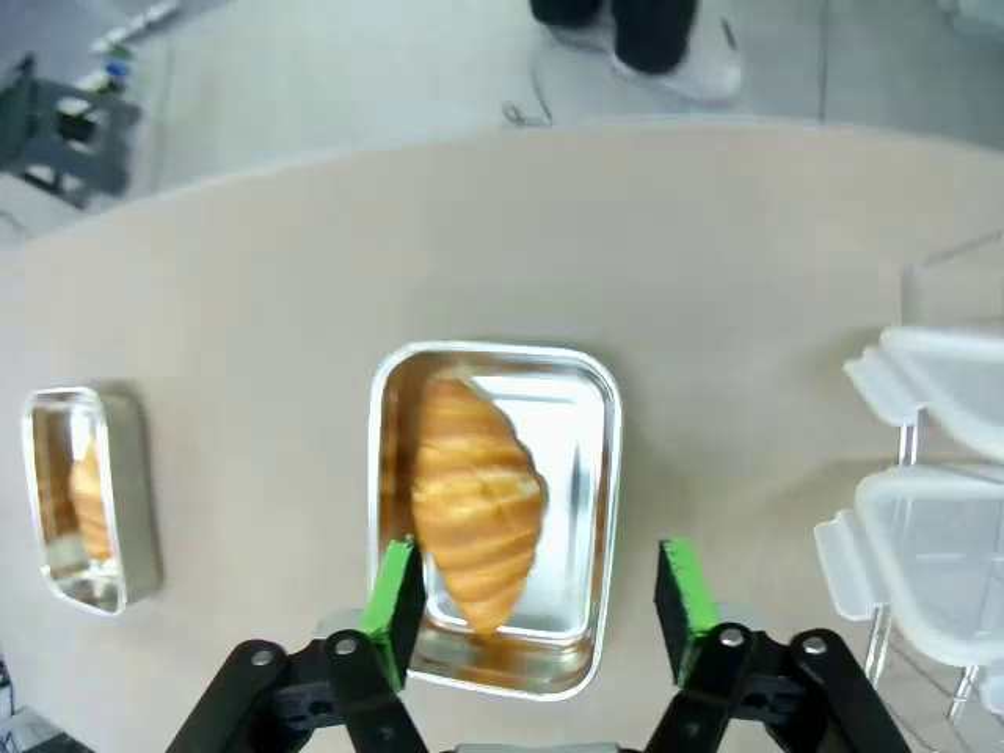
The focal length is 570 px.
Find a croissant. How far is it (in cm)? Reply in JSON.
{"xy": [472, 499], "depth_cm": 29.8}
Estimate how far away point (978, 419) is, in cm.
14.8
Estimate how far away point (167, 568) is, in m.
0.40
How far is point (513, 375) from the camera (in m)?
0.33
